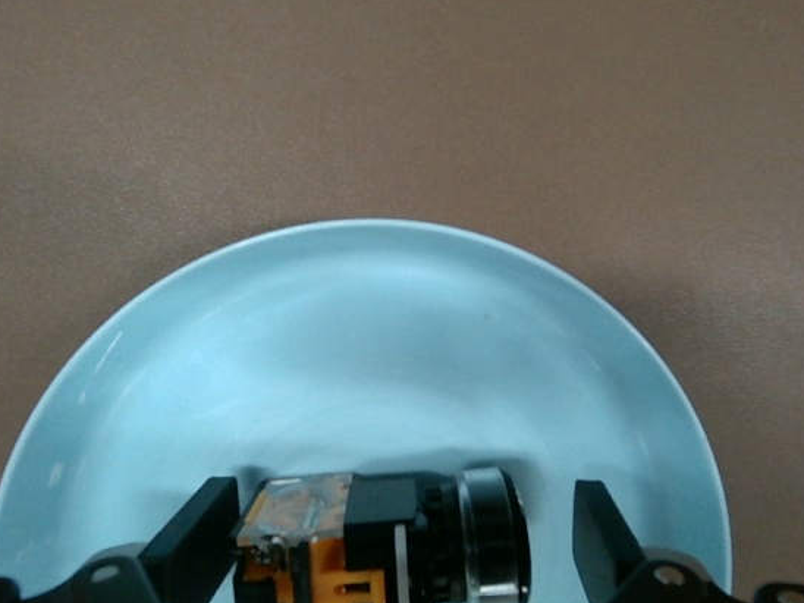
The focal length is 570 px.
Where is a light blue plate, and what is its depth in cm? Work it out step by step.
Location: (367, 345)
Endpoints: (48, 388), (713, 464)
Size in pixels = √((713 − 48)² + (464 − 388)²) = 669 px
Real size ≈ 16.5 cm
Distance from the camera = focal length × real size ÷ size in pixels = 570 × 16.5 ÷ 669 = 14.1 cm
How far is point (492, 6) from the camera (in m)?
0.156
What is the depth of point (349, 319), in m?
0.149
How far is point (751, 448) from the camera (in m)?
0.169
